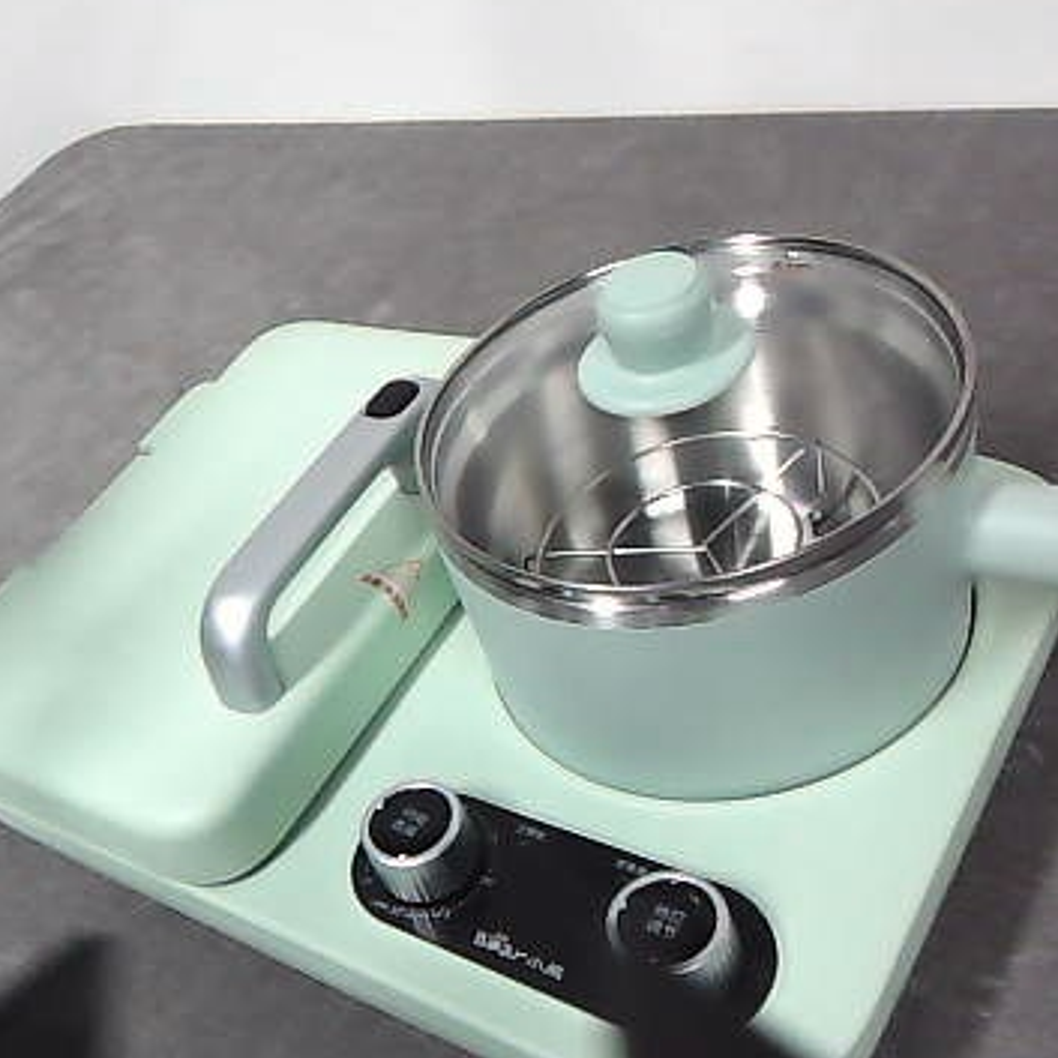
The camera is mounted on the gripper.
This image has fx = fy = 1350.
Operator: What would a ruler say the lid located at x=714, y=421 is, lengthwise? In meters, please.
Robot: Approx. 0.152 meters
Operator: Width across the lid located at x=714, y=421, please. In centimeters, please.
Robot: Approx. 10.0 centimeters
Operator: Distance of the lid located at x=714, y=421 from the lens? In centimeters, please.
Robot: Approx. 39.2 centimeters
